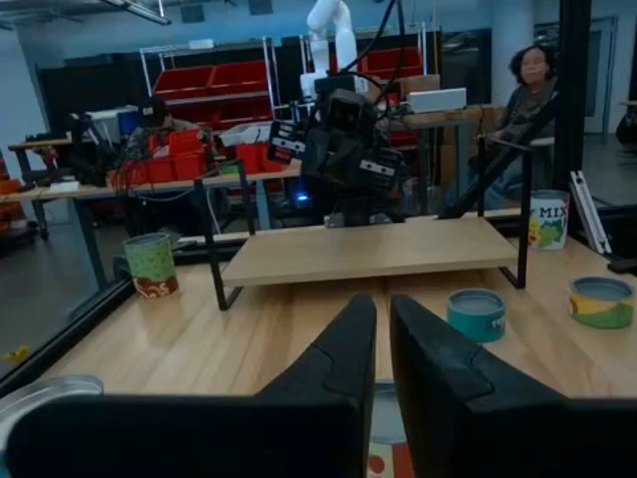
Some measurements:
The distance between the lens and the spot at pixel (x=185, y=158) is 2.3 meters.
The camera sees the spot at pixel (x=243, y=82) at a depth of 4.2 meters.
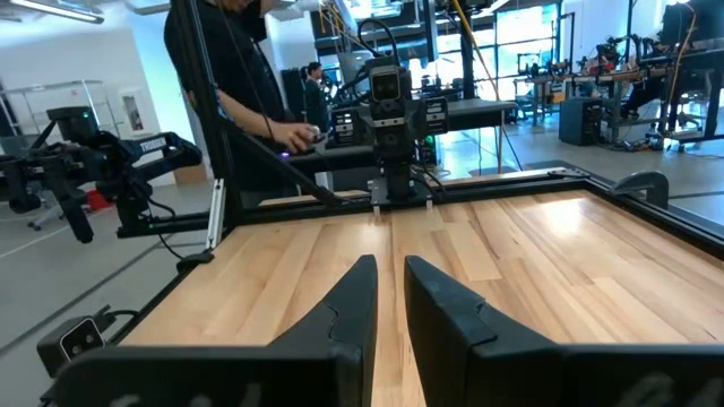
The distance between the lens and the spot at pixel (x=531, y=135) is 5.2 meters.
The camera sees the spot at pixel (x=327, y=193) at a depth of 0.8 meters.
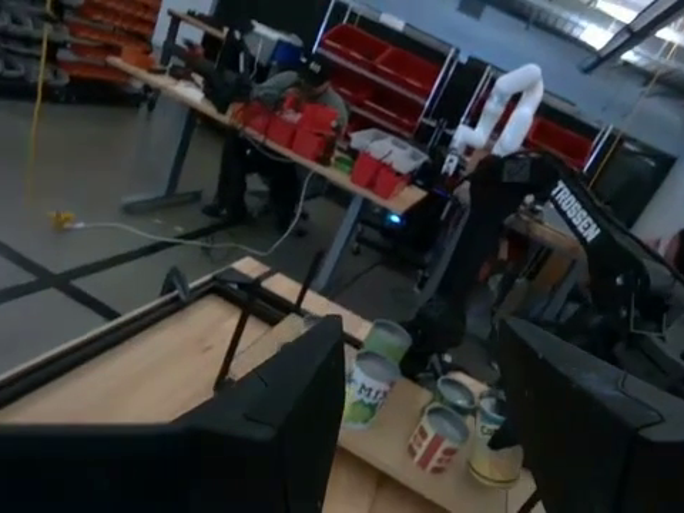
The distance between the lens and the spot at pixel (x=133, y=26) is 4.3 meters.
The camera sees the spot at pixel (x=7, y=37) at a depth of 3.6 meters.
